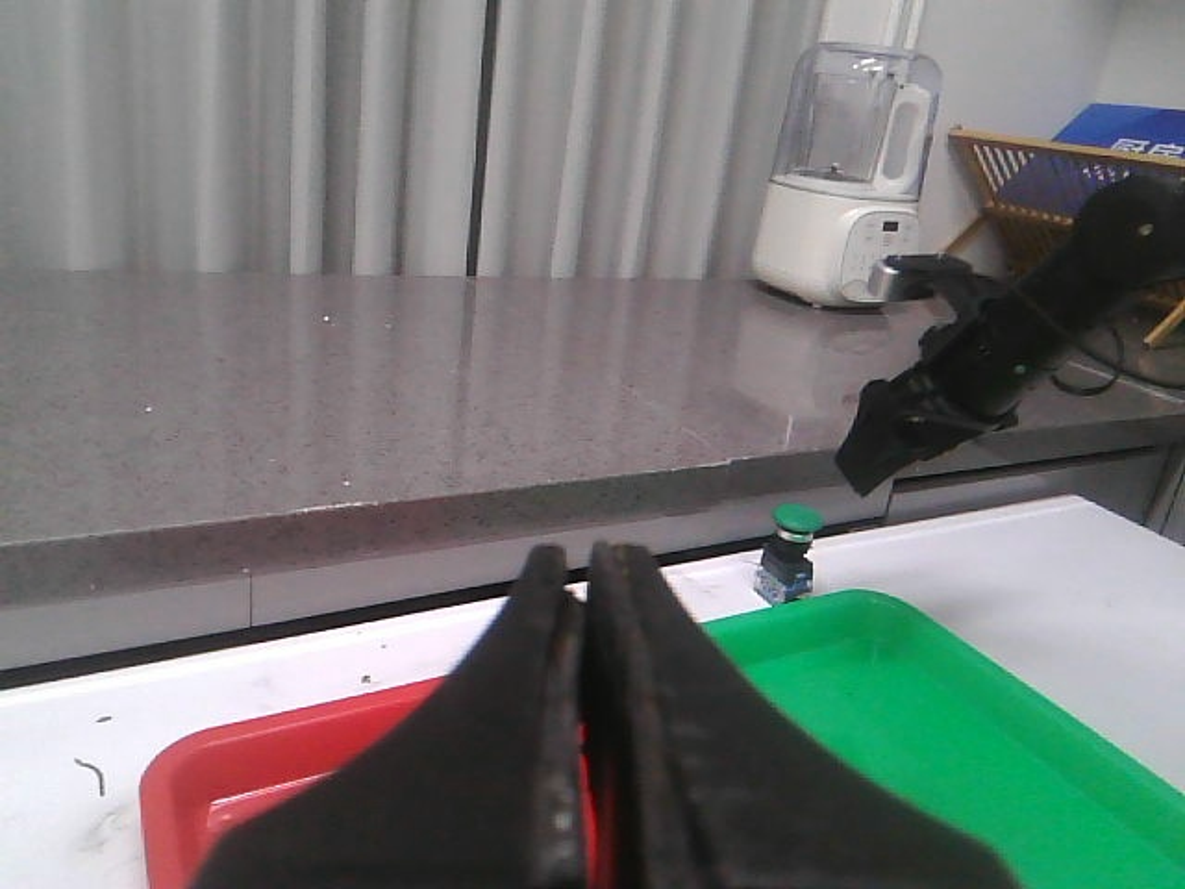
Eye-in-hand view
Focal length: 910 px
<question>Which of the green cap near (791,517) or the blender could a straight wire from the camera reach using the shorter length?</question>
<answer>The green cap.</answer>
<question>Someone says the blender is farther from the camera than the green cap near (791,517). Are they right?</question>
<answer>Yes.</answer>
